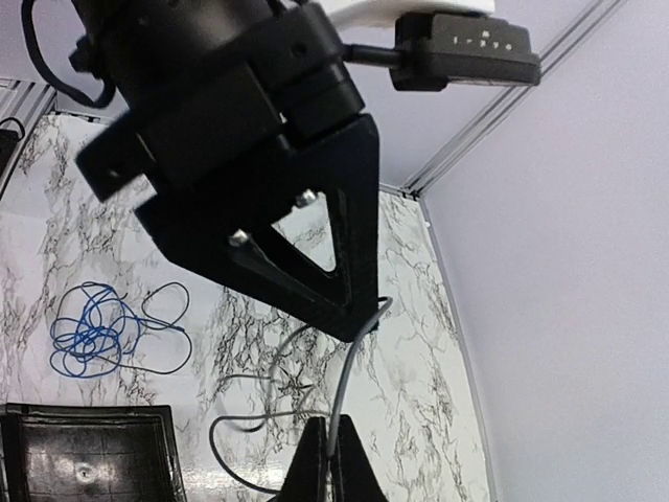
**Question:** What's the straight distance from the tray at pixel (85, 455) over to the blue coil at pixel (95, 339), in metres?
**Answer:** 0.121

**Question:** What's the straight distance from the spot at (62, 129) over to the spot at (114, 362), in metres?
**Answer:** 0.341

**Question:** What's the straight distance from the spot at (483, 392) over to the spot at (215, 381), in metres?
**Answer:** 0.440

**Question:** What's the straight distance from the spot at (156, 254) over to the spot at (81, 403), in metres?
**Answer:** 0.193

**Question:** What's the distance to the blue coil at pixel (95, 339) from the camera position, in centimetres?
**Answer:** 31.2

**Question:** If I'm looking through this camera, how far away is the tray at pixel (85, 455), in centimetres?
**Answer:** 24.7

